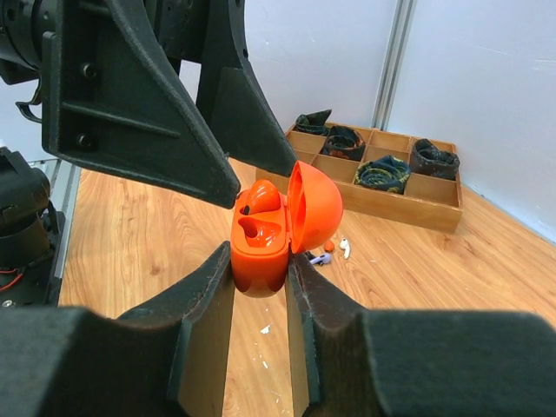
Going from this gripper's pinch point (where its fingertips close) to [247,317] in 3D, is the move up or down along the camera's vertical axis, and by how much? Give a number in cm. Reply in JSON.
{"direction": "down", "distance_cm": 11.2}

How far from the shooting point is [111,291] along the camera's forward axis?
1.384 feet

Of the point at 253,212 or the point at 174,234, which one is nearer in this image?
the point at 253,212

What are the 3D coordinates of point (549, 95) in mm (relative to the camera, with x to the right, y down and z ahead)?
(433, -176, 529)

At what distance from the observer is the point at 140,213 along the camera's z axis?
556 mm

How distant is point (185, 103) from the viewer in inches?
5.20

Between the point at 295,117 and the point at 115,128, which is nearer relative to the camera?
the point at 115,128

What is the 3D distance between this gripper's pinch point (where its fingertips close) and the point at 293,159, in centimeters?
7.6

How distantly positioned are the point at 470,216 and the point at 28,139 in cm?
83.6

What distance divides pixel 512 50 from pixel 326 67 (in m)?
0.359

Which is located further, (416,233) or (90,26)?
(416,233)

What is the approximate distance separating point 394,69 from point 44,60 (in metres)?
0.842

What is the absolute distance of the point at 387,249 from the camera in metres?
0.507

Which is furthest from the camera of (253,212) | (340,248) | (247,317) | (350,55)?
(350,55)

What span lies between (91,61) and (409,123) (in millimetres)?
816

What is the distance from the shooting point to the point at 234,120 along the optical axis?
0.210 metres

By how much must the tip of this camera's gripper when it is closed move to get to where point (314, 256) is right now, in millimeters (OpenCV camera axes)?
(61, 52, 331)

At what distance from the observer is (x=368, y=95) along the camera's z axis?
2.839 feet

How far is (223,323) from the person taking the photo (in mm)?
108

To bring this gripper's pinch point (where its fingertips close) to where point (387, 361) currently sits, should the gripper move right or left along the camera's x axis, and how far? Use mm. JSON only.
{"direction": "right", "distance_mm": 17}

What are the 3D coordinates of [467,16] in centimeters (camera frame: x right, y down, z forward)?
(36.4, -35.8, 63.2)

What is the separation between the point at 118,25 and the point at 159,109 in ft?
0.104

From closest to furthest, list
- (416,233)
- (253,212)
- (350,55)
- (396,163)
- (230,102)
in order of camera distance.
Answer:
(253,212), (230,102), (416,233), (396,163), (350,55)

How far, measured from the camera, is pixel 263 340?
14.78 inches

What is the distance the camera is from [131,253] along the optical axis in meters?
0.479

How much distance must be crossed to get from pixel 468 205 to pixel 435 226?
0.120 metres

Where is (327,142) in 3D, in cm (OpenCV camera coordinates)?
(10.1, -12.5, 65.9)
